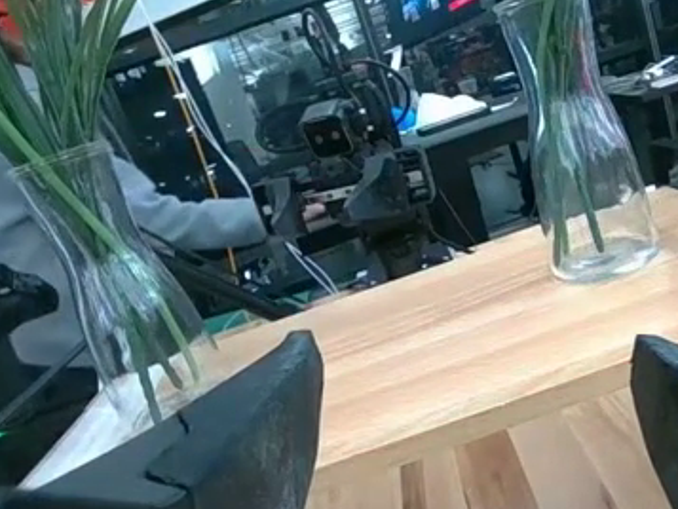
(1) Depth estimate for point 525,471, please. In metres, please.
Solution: 0.417 m
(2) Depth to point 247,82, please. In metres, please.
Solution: 3.700 m
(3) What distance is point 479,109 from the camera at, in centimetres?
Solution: 129.8 cm
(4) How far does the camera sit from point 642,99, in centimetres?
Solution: 217.9 cm
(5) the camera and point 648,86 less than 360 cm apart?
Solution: Yep
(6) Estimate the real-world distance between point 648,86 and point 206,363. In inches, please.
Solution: 91.8 in
